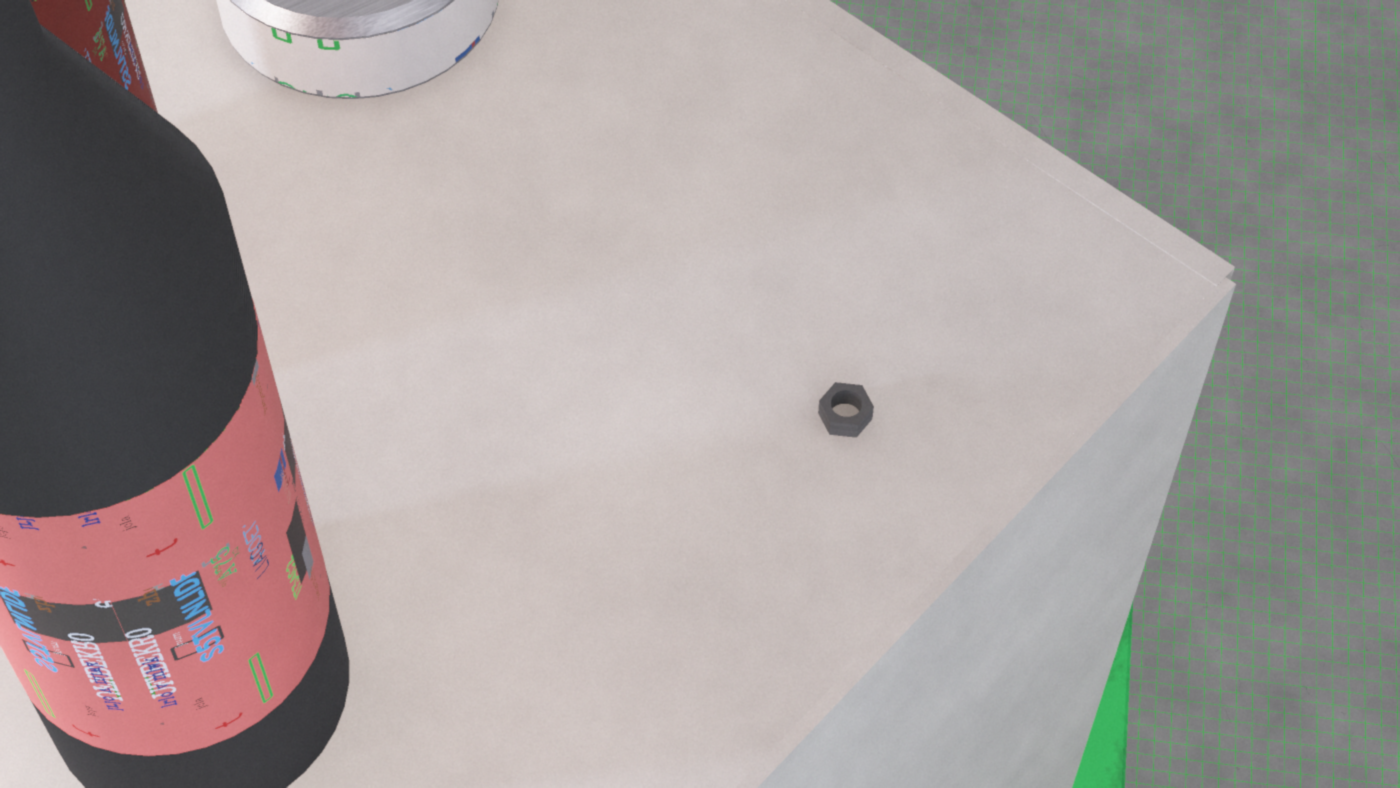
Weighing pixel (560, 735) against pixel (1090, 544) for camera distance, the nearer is pixel (560, 735).
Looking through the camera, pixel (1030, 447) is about 25.3 in away.
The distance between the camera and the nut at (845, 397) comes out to 25.5 in.
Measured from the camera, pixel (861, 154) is 27.5 in away.
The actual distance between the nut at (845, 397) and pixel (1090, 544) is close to 4.7 in.
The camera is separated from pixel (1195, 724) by 79.7 in.
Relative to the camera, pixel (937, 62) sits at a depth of 95.2 in.
